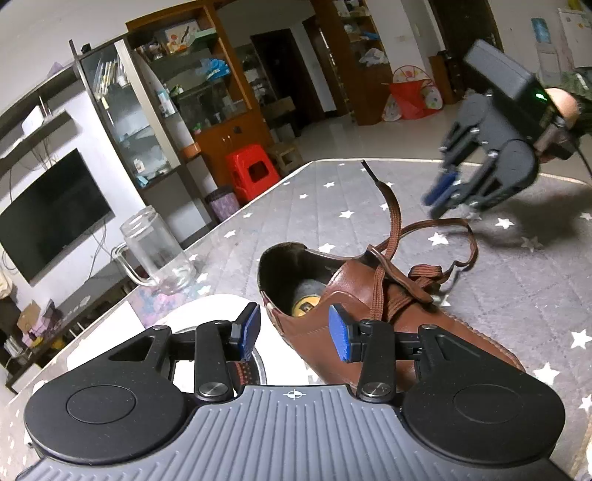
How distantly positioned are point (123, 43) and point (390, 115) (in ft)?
10.37

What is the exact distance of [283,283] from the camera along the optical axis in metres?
0.23

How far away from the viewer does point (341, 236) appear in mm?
361

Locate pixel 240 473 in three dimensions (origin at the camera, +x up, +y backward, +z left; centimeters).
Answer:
(-4.3, -3.8, 1.0)

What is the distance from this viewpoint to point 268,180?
216.4cm

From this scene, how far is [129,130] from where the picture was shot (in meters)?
1.58

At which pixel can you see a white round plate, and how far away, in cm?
(207,307), 34.3 cm

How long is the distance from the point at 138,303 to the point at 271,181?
1867 millimetres

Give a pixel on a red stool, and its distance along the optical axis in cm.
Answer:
[252,174], 215.1 cm

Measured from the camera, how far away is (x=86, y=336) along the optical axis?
15.33 inches

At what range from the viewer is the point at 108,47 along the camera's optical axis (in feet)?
4.08

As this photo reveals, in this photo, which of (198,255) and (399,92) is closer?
(198,255)

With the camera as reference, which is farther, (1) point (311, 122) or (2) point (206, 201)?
(1) point (311, 122)

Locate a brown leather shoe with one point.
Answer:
[374,315]

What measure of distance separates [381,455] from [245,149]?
2.29 metres

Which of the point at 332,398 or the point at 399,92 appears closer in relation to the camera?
the point at 332,398

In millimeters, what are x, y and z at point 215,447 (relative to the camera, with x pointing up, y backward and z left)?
(-42, -44, 17)

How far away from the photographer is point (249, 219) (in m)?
0.52

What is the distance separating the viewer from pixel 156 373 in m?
0.07

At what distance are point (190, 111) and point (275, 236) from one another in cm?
219.7

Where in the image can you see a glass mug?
(159, 252)
